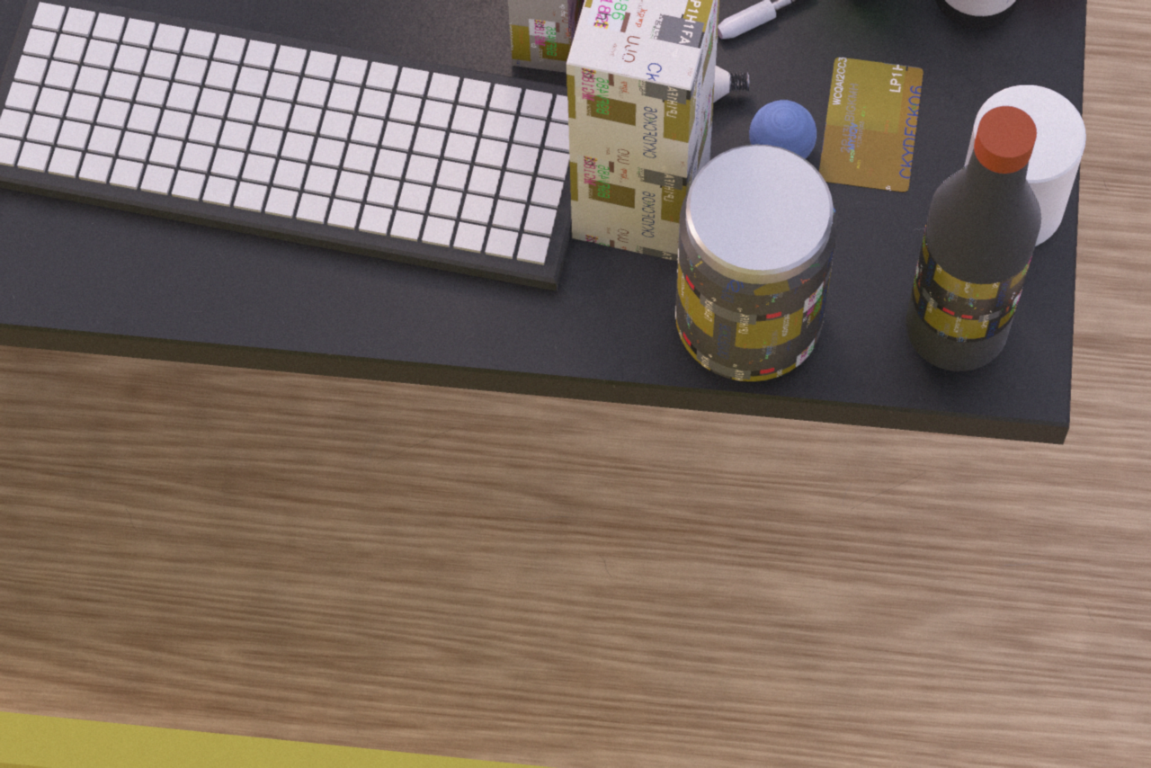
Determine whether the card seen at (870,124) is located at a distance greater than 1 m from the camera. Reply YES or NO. YES
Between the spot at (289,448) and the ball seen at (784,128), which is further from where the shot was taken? The spot at (289,448)
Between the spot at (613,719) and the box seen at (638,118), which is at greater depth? The spot at (613,719)
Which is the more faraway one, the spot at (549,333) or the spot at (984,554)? The spot at (984,554)
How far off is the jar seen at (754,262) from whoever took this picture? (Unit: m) 1.5 m
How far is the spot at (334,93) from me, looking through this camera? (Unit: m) 1.7 m
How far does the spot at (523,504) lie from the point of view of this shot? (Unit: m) 2.3 m
